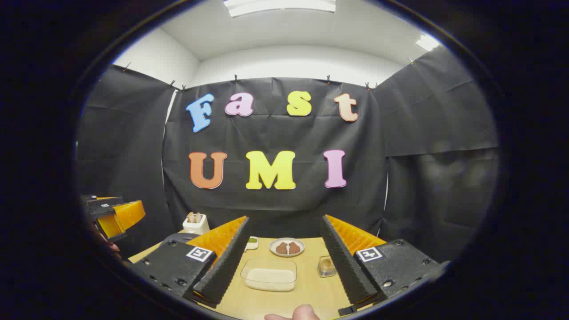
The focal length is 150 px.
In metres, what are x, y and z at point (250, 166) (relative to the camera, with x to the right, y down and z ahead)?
(-0.259, 0.036, 1.013)

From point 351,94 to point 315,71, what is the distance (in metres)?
0.500

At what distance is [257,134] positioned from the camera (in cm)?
102.2

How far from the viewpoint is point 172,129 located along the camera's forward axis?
0.833 metres

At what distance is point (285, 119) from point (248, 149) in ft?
1.243

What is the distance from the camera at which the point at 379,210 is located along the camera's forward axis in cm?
92.4

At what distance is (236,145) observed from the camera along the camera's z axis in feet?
3.303

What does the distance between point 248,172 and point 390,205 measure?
116.3 centimetres

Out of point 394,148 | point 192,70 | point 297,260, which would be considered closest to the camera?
point 297,260

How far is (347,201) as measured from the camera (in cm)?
97.2

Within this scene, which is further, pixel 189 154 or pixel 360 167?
pixel 360 167

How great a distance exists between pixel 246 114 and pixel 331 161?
2.500 ft

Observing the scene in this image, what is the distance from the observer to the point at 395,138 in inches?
34.64

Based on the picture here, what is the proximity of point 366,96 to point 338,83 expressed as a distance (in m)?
0.306

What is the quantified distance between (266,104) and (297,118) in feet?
0.915

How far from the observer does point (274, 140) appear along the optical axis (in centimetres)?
103.4

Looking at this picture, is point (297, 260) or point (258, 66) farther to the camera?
point (258, 66)

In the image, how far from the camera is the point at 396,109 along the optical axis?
0.830 m

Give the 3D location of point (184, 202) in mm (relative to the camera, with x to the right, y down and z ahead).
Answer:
(-782, 355, 856)

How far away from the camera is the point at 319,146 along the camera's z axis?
1043 millimetres

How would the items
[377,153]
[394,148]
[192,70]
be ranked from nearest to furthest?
[394,148]
[377,153]
[192,70]

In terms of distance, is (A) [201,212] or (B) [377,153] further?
(B) [377,153]

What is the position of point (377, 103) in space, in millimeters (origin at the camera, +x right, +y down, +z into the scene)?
(897, -655, 1057)
